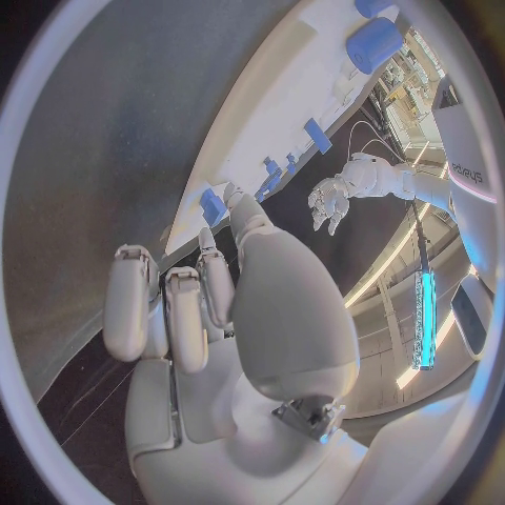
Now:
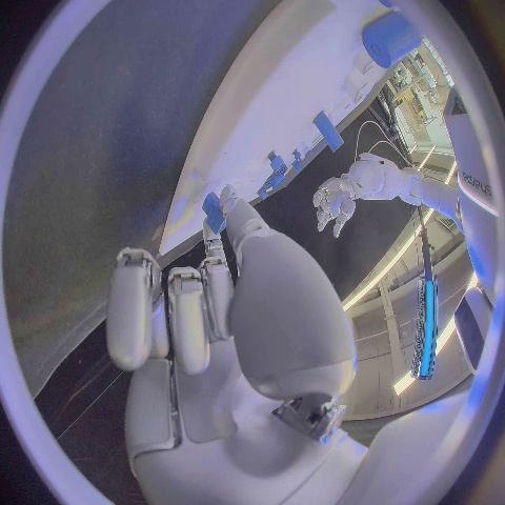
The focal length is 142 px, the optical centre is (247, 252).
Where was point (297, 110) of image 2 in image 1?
[288, 120]
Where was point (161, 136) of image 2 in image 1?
[174, 146]
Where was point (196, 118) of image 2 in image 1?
[203, 131]
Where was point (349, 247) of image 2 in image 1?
[346, 246]
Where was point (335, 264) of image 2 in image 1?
[332, 263]
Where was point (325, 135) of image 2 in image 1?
[315, 140]
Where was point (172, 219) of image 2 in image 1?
[178, 220]
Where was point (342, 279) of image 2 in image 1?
[340, 278]
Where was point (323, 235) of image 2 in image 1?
[319, 234]
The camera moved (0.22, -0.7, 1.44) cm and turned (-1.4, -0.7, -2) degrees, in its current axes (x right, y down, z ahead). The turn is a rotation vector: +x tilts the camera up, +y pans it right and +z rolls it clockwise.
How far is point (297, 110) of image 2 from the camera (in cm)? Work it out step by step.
Same point in image 1: (288, 120)
Lens distortion: too large to triangulate
Depth by eye ≈ 8.3 cm
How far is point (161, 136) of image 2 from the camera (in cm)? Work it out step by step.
Same point in image 1: (174, 146)
Lens distortion: too large to triangulate
Depth by eye ≈ 5.3 cm
